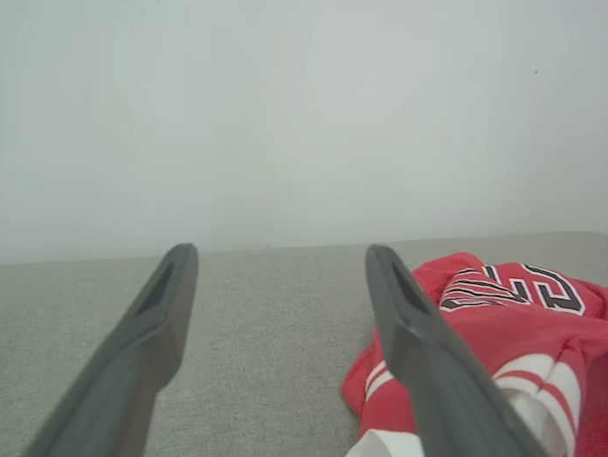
From where the picture was taken, the spot at pixel [444, 448] is about 6.8 cm away.
Measured from the camera, the spot at pixel [28, 430] is 22.1 cm away.
When the spot at pixel [205, 220] and the spot at pixel [44, 6] are compared by camera distance, the farther is the spot at pixel [205, 220].
Looking through the camera, the spot at pixel [281, 400] is about 26.9 cm away.
